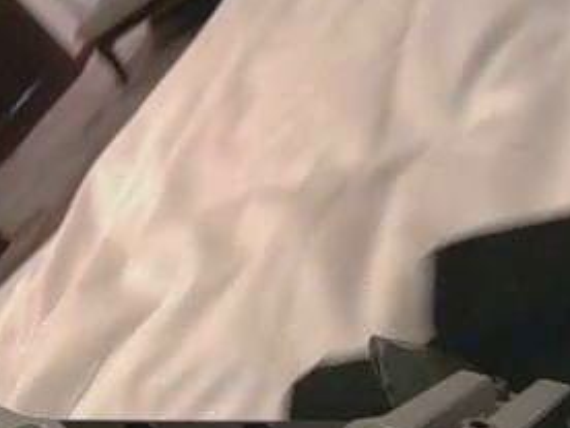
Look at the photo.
Operator: Determine whether the spot at column 201, row 278 is located at a distance greater than 21 cm from the camera.
1: No
2: Yes
Robot: 2
Operator: In this picture, how far from the camera is the spot at column 172, row 228?
1: 89.2 cm
2: 47.5 cm
Robot: 2
Operator: Which has the larger depth value, the spot at column 160, row 340 or the spot at column 228, row 197?
1: the spot at column 160, row 340
2: the spot at column 228, row 197
Robot: 2
Operator: Find the depth of the spot at column 269, row 214.
1: 41.0 cm
2: 77.4 cm
3: 21.7 cm
4: 11.5 cm
Robot: 1
Operator: How much distance separates the camera from the spot at column 335, row 127?
1: 26.3 cm
2: 16.0 cm
3: 9.8 cm
4: 43.2 cm
Robot: 4
